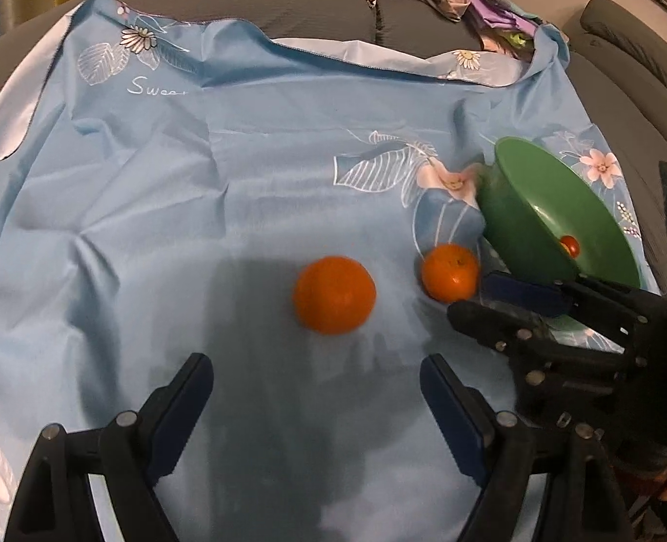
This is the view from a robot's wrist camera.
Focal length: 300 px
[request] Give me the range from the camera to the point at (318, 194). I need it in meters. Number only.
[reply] 0.217
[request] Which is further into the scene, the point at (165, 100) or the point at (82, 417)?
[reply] point at (165, 100)
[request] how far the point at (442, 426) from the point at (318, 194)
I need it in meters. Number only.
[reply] 0.177
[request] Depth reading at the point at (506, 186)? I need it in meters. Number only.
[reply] 0.188
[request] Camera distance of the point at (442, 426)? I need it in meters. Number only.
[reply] 0.087
